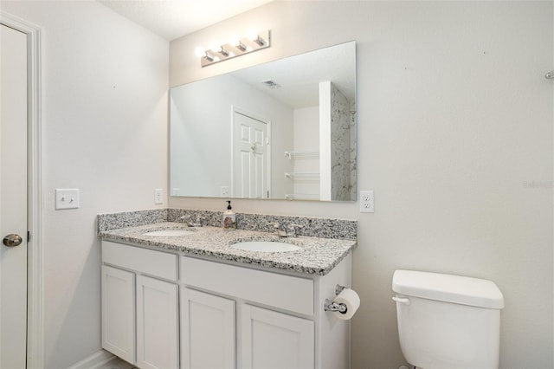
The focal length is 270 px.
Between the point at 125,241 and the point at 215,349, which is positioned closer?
the point at 215,349

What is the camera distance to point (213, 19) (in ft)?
6.31

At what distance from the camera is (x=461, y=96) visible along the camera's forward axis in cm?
125

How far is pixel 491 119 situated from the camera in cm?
120

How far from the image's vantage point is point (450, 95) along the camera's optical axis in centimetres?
127

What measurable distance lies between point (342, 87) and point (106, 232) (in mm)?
1681

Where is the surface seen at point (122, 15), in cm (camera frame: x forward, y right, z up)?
(185, -106, 116)

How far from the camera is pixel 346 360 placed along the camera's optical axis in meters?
1.43

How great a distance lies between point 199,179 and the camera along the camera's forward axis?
81.0 inches

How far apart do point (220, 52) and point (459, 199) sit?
5.66 ft

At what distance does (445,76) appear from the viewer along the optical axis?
1.28 metres

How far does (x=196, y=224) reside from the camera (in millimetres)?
1997

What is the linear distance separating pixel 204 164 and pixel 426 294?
1.61m

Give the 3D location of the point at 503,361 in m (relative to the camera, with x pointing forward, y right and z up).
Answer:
(1.20, 1.00, -0.78)

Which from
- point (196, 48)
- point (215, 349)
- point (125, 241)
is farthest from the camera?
point (196, 48)

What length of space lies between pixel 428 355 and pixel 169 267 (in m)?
1.26

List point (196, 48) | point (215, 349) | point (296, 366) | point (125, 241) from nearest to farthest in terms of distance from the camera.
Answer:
point (296, 366)
point (215, 349)
point (125, 241)
point (196, 48)

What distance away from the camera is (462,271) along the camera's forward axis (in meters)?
1.26

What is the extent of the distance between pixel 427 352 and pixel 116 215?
6.24 ft

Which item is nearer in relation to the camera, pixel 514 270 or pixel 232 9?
pixel 514 270

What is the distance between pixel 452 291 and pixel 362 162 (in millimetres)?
713

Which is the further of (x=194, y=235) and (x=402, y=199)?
(x=194, y=235)

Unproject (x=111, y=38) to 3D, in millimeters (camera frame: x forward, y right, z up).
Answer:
(1802, -1102, 970)
